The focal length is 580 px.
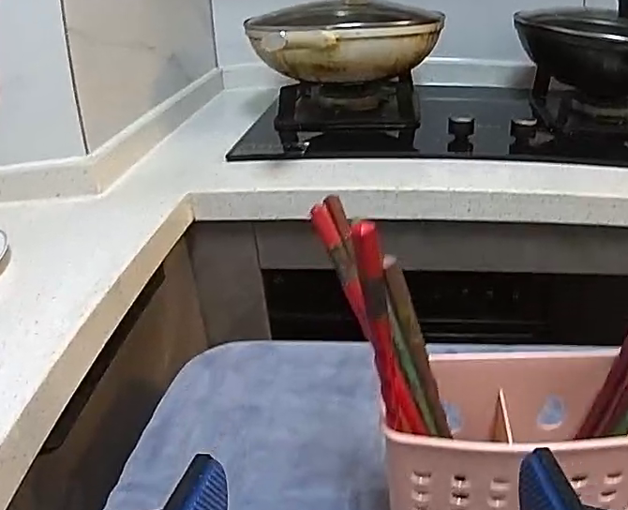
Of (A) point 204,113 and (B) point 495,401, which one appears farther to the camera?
(A) point 204,113

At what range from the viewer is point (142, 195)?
2.410ft

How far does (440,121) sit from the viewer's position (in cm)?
90.9

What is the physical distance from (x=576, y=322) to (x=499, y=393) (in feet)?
1.758

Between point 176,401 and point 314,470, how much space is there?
0.152 meters

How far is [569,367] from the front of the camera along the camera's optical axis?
0.279 meters

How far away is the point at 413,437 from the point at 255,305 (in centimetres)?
59.2

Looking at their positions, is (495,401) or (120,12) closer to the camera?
(495,401)

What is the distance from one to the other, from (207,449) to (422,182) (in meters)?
0.420

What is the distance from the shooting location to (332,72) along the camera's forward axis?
81.8cm

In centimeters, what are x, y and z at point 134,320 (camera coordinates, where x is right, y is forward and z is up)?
(-19.2, 59.1, -6.6)

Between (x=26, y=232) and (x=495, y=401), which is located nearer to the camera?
(x=495, y=401)

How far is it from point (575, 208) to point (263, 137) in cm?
47.4

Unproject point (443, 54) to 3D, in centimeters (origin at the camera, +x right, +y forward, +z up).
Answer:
(26.7, 115.5, 43.0)

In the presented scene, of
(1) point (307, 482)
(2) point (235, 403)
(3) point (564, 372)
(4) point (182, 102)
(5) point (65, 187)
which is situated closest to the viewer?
(3) point (564, 372)

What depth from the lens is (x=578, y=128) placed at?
843 millimetres

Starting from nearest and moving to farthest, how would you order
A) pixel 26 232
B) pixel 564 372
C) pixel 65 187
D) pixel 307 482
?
pixel 564 372
pixel 307 482
pixel 26 232
pixel 65 187

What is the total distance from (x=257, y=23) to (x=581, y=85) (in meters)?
0.513

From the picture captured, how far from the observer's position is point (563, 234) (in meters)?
0.687

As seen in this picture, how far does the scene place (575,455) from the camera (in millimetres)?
224

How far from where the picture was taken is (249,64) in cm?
123.2

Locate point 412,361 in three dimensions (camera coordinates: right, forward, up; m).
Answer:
(0.040, 0.228, -0.043)

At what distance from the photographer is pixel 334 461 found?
16.23 inches
